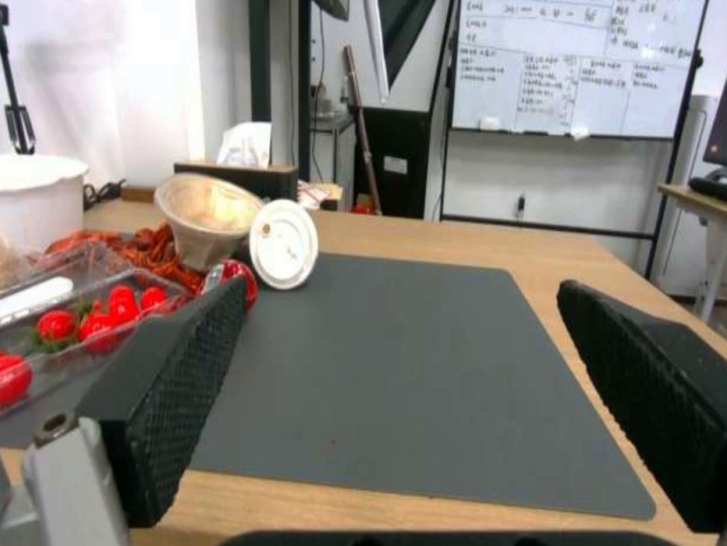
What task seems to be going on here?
A gripper seems to be about to pick up or clear away items on a table.
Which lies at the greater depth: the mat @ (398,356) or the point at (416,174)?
the point at (416,174)
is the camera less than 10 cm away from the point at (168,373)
yep
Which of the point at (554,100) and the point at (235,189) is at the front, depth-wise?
the point at (235,189)
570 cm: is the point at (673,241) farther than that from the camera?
nope
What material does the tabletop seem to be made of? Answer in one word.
Wood
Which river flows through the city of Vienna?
The Danube
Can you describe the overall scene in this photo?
A wooden table with a dark grey mat on it stands in a room with a whiteboard in the background. On the left are a clear plastic container of red, round items, a white tub, a pile of reddish items, a tilted bowl and a round white lid. Two black gripper fingers show at the sides of the view.
